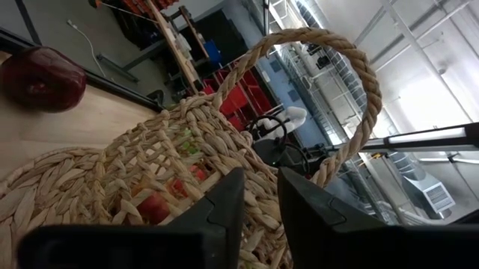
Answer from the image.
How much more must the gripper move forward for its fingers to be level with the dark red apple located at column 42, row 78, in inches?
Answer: 6.8
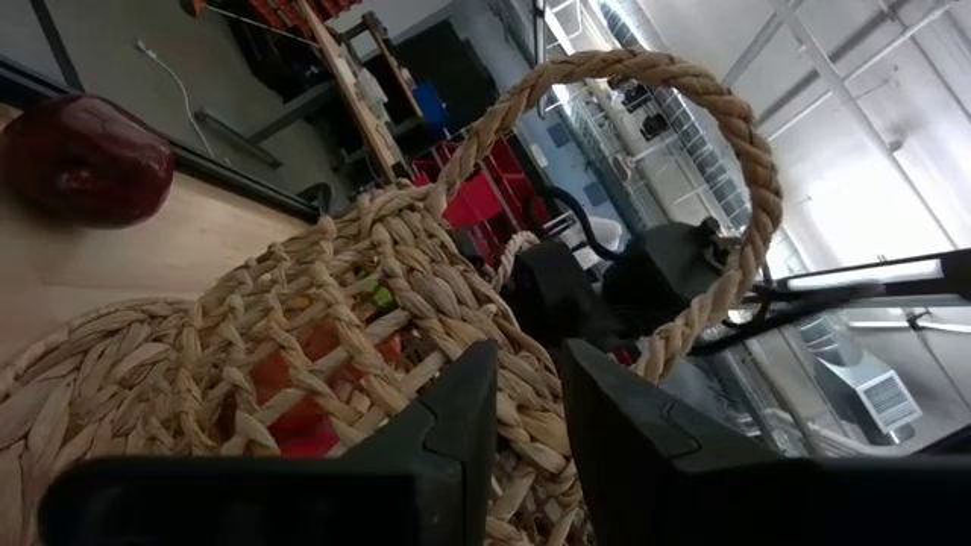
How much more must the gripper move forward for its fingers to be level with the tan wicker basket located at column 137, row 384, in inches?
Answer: 5.2
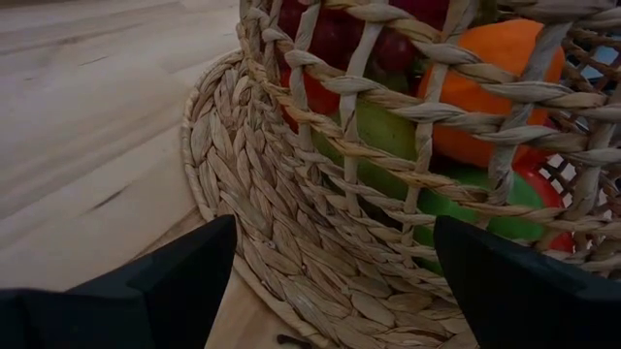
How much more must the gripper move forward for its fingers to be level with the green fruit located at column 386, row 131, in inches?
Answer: 1.3
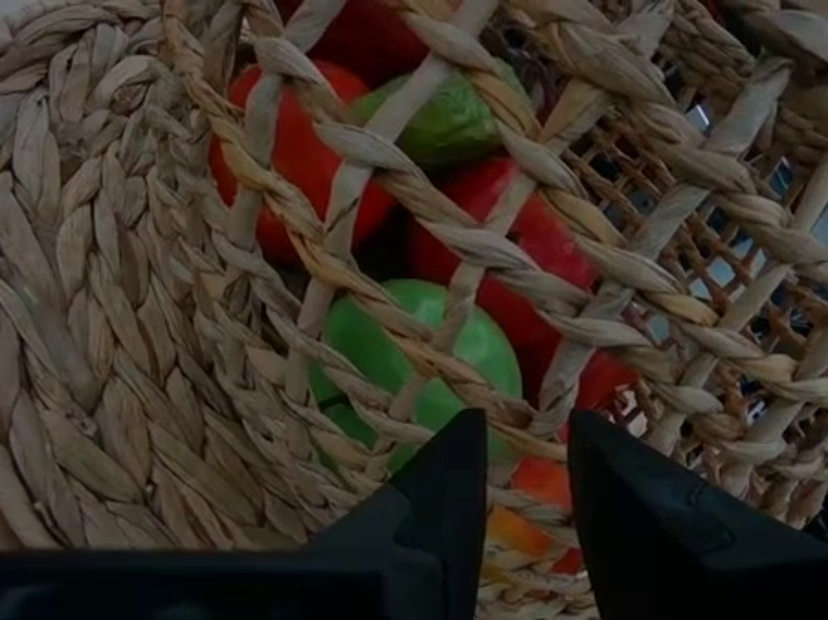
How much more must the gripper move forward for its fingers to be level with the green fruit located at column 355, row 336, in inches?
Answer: 1.5
